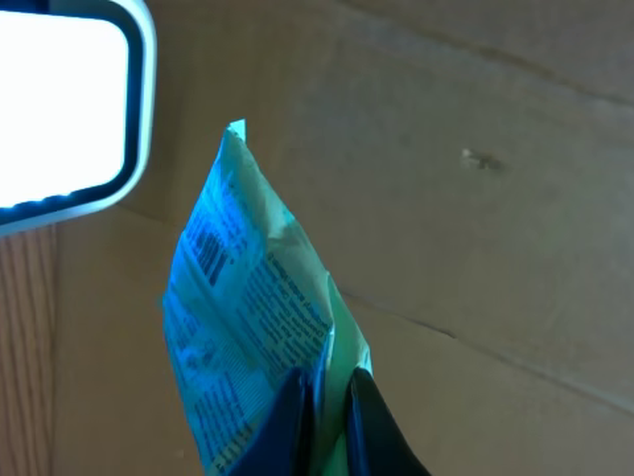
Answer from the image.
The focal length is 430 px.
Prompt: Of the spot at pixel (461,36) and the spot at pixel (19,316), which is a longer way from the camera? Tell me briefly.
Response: The spot at pixel (19,316) lies farther out.

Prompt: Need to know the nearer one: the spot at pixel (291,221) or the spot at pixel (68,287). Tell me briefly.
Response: The spot at pixel (291,221), by the look of it.

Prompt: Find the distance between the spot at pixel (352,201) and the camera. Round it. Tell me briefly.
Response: It's 24 cm away.

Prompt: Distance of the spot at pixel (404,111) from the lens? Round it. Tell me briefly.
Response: Looks like 21 cm.

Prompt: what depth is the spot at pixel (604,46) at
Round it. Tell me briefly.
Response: Its depth is about 18 cm.

